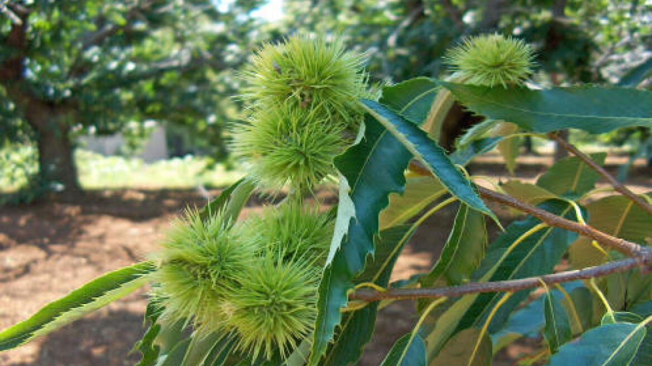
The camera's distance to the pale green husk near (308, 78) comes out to 47 cm.
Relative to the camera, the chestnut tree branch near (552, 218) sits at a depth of 51 cm.
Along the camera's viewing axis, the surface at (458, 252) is 59 cm out.
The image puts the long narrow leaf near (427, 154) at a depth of 43 cm.
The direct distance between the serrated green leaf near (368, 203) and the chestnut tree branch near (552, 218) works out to 13 cm.
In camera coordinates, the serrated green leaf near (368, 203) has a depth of 44 cm.
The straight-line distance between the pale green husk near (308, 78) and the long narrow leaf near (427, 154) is 8 cm.
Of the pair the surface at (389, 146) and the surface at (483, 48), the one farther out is the surface at (483, 48).
